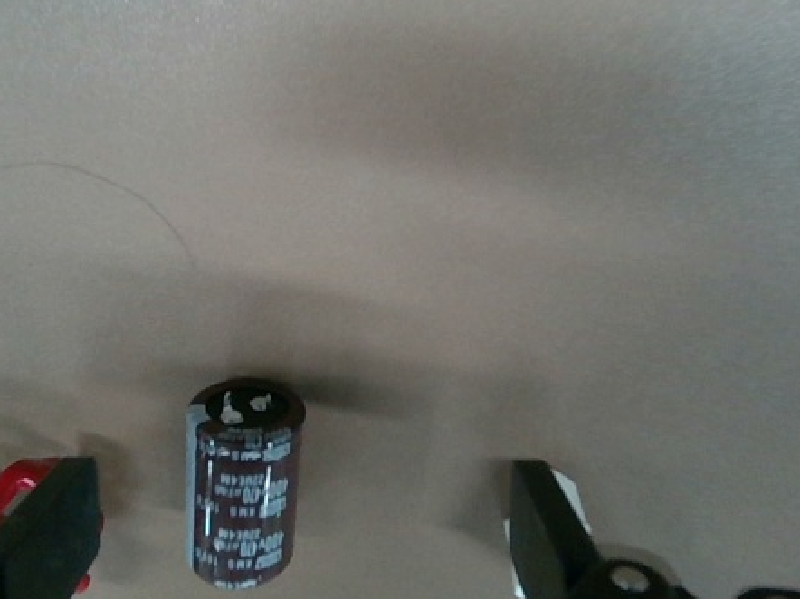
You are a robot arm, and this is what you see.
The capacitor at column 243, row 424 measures 3 cm across.
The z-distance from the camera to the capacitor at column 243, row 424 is 17 cm.
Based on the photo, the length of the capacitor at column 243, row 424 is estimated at 5 cm.
